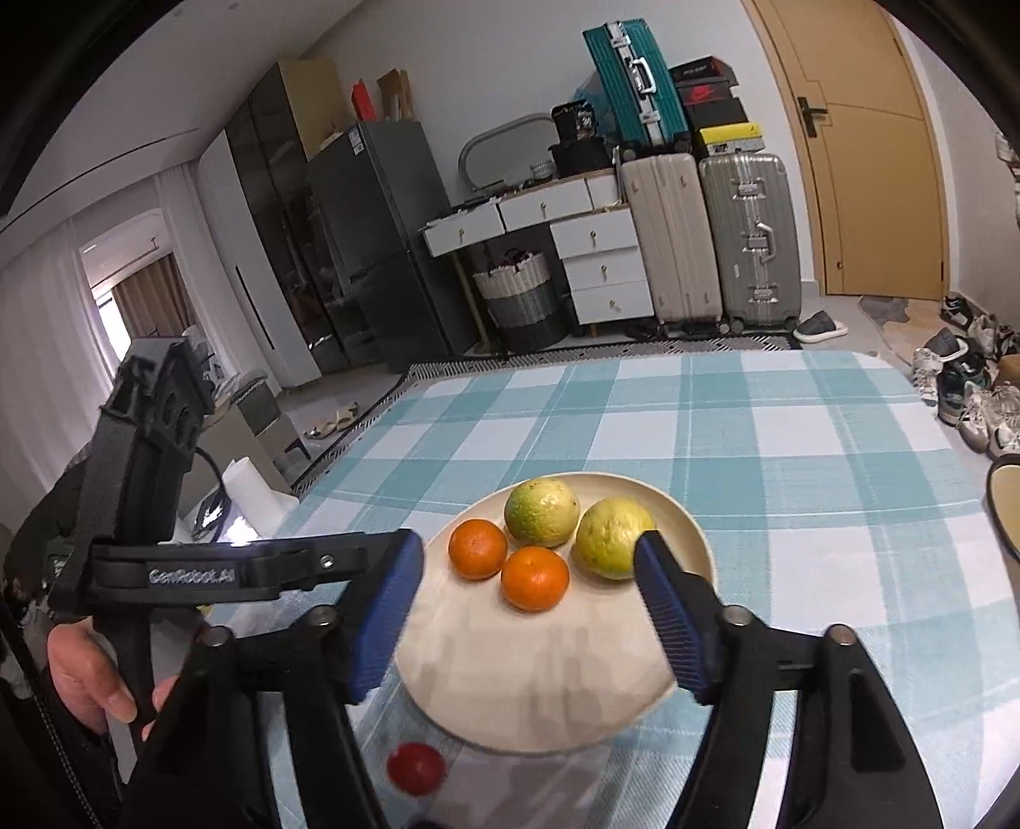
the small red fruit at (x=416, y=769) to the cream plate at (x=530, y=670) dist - 9.0 centimeters.
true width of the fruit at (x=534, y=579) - 4.2 centimeters.
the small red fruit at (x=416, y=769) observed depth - 14.2 centimeters.
